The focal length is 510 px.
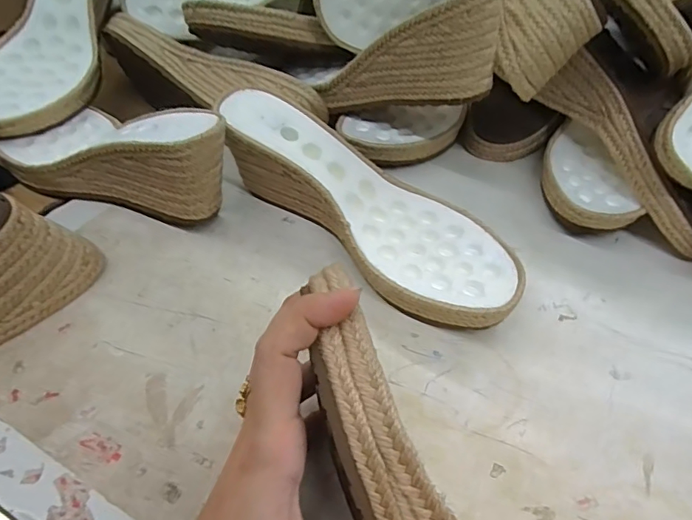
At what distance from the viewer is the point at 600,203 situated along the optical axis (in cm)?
36.3

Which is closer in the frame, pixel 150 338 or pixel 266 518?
pixel 266 518

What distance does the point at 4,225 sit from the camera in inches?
10.91

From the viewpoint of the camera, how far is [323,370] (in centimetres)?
19.4

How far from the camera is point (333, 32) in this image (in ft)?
1.39

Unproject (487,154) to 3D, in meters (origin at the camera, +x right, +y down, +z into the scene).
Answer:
(0.122, -0.090, 0.433)

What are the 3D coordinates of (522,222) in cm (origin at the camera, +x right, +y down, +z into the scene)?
(13.4, -2.9, 38.3)

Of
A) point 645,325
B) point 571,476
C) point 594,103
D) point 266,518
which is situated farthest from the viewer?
point 594,103

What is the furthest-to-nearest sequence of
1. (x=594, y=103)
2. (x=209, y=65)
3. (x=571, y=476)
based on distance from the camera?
(x=209, y=65) → (x=594, y=103) → (x=571, y=476)

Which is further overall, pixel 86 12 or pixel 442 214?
pixel 86 12

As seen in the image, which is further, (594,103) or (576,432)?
(594,103)

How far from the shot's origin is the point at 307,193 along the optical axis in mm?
347

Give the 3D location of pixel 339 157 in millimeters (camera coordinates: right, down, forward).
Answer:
(-4, -72, 358)

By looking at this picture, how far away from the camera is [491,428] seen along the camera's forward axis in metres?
0.27

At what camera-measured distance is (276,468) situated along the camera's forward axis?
0.18 metres

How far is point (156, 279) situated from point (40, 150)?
155 millimetres

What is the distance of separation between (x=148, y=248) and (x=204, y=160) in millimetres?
79

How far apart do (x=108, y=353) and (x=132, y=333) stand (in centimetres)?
1.7

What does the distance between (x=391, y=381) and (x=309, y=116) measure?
0.20 meters

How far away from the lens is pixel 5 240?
280mm

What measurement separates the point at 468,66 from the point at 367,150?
9.8 cm

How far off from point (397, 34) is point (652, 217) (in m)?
0.22

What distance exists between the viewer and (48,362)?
0.29 m
